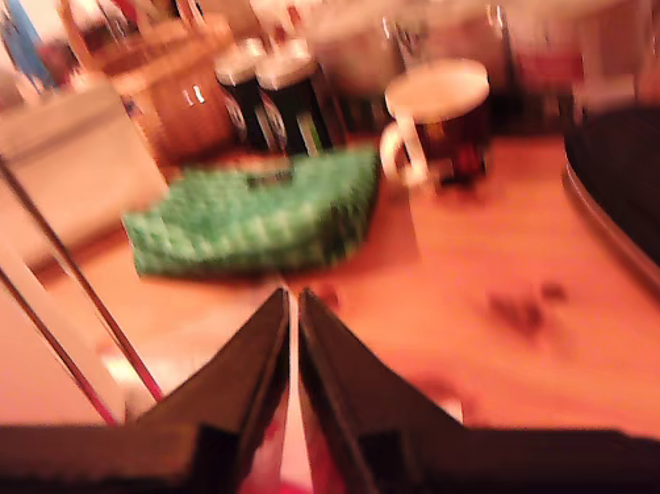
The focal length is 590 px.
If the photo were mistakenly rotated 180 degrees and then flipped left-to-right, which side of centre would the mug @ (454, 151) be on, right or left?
right
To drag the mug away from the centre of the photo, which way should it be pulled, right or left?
right
